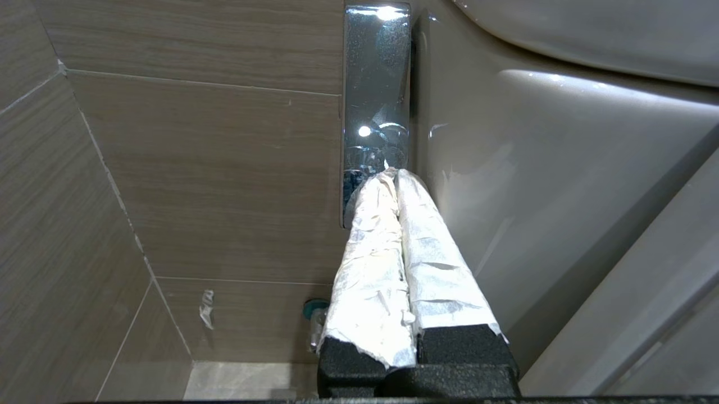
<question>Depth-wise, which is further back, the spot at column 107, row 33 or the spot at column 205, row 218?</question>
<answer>It would be the spot at column 205, row 218.</answer>
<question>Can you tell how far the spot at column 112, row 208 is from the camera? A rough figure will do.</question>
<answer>It's roughly 439 mm from the lens.</answer>
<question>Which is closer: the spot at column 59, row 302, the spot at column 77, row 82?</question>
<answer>The spot at column 77, row 82 is nearer the lens.</answer>
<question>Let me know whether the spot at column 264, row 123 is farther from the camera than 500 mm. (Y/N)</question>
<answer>N</answer>
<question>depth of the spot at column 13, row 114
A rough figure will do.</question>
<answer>Looks like 314 mm.</answer>
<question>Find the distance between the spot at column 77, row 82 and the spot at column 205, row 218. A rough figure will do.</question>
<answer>Roughly 206 mm.</answer>
